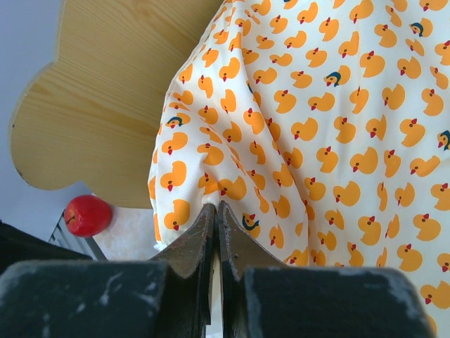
1. What's the minimum gripper opening that fits around the red ball? Roughly is fine. Use a full sentence.
The red ball has a width of 0.08 meters.
2. Looking at this photo, is the pet bed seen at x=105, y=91 or the red ball farther from where the picture was taken? Use a full sentence.
In terms of distance to the camera, between the pet bed and the red ball the larger belongs to the red ball.
3. depth from camera for the bedspread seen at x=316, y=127
Roughly is fine. Use a full sentence.
From the lens, the bedspread is about 0.18 meters away.
